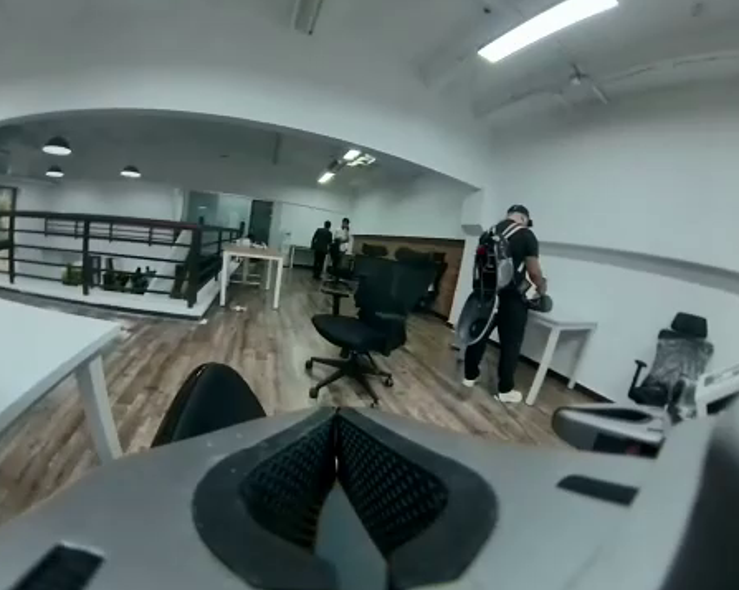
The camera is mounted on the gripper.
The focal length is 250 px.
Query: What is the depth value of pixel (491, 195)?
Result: roughly 336cm
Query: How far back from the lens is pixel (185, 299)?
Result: roughly 254cm
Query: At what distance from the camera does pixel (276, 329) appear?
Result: roughly 255cm
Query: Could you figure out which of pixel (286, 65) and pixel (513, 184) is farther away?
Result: pixel (513, 184)
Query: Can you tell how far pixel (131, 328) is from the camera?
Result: roughly 169cm
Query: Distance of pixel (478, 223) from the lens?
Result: roughly 341cm
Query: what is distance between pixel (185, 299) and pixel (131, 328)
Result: roughly 90cm
